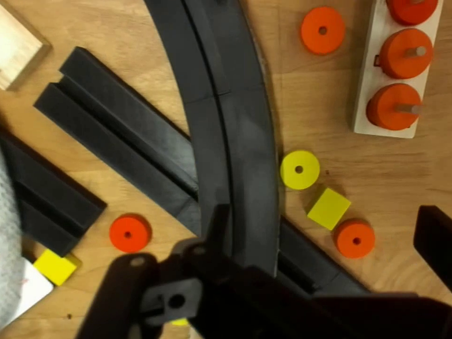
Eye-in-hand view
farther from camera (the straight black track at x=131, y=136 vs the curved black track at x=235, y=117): the straight black track
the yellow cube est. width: 29 millimeters
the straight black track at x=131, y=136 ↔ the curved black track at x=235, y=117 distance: 107 millimeters
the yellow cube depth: 317 millimeters
